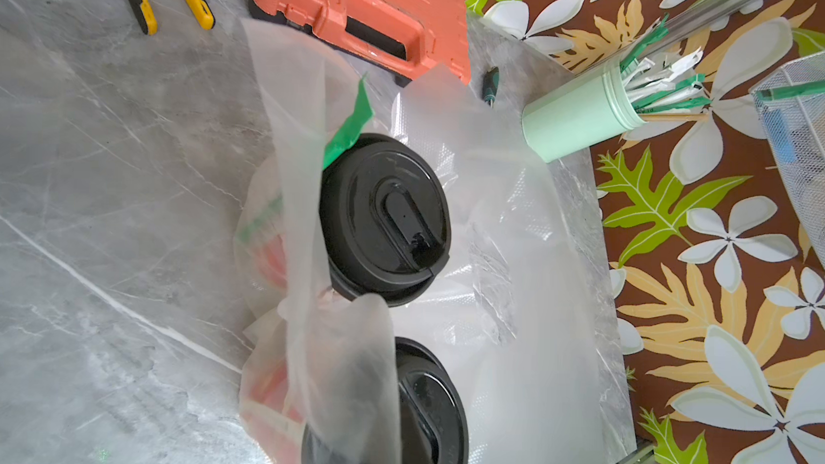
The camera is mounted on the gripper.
- Which statement about distance from the camera is true: the mint-green straw cup is nearer or the black lid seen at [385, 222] is nearer?
= the black lid is nearer
- To crop away whatever lies beyond the black lid, on the side opposite the green straw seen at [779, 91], which edge of the image would you trim, right or left?
= left
- If a portrait-mode effect kept the foreground crisp and blurred the background, which of the black lid or the green straw would end up blurrier?
= the green straw
- If you read the image row by row starting at the bottom edge, which of the black lid or the green straw comes up first?
= the black lid
- Which side of the photo is the mint-green straw cup not on, left or right?
= left
- If I drag the black lid straight away from the mint-green straw cup, which way does it move in the image, right or left?
= left
